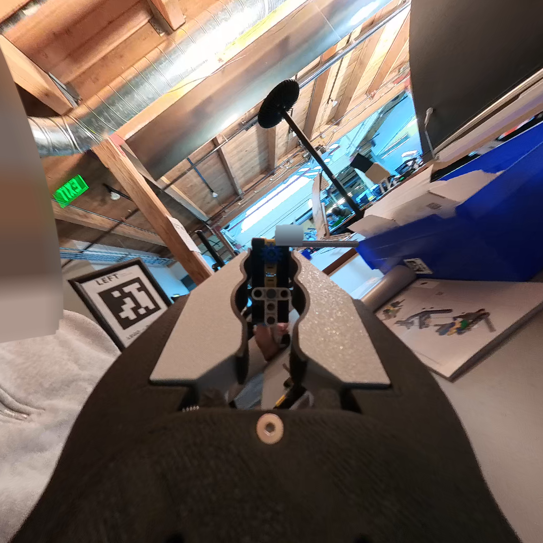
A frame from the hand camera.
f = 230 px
Using depth, how far is the small lego assembly at (271, 288) from the grey axle at (329, 243), in meters? Reply in plain English.
About 0.05 meters.
If I'm looking through this camera, how far away is the grey sleeve at (44, 367), in meters? Reply in plain English.
Looks like 0.25 meters.
Estimate depth: the grey axle at (329, 243). I need it in meters. Reply in plain English.
Its depth is about 0.15 meters.
0.06 meters: is the small lego assembly at (271, 288) farther than that from the camera?
Yes
Can you tell how far pixel (214, 64) is from the camera, in meters? Reply in plain English.
Estimated at 2.26 meters.
farther from camera: pixel (110, 56) or pixel (75, 127)? Reply in plain English.
Pixel (110, 56).
Compute the depth of pixel (530, 103) in camera coordinates. I need it in meters. Reply in plain English.
Somewhere near 0.26 meters.
Pixel (219, 68) closer than pixel (152, 75)?
No
